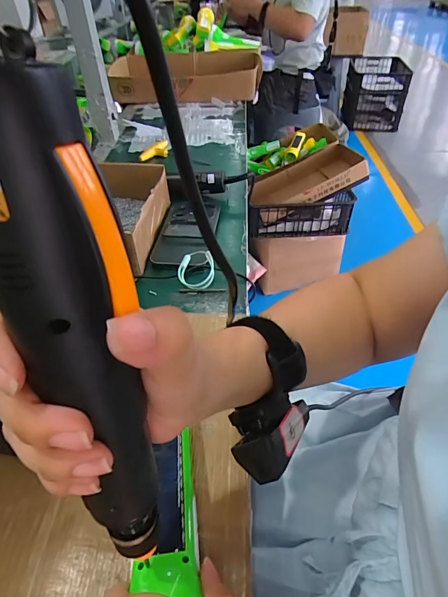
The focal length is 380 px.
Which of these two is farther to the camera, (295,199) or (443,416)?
(295,199)

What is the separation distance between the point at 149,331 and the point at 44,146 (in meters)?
0.063

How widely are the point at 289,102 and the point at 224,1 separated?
449 millimetres

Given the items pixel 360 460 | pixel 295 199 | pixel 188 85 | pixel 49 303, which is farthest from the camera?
pixel 295 199

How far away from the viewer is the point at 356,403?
0.436m

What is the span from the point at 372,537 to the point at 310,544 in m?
0.094

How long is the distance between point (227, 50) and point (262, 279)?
754 millimetres

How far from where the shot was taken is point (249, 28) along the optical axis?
1.542 m

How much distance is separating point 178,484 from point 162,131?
30.93 inches

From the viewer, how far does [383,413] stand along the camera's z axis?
407 mm

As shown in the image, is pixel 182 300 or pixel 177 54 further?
pixel 177 54

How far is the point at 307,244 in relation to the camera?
136.7cm

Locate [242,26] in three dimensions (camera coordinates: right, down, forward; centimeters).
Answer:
(7.4, -111.7, 156.1)

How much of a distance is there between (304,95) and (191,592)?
184.2 centimetres

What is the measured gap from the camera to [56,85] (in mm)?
108

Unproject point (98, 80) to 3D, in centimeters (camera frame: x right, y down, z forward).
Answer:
(-25.3, -44.1, 76.7)

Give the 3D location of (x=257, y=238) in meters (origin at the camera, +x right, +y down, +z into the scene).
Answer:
(0.117, -0.207, 1.316)

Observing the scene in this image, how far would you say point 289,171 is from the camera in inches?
56.71

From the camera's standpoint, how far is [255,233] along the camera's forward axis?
130.6 cm

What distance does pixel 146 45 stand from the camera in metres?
0.113

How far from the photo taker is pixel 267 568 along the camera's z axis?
0.319 m

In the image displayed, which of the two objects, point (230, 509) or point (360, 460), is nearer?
point (230, 509)

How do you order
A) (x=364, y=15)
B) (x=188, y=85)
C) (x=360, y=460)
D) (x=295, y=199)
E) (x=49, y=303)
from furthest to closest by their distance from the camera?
(x=364, y=15), (x=295, y=199), (x=188, y=85), (x=360, y=460), (x=49, y=303)
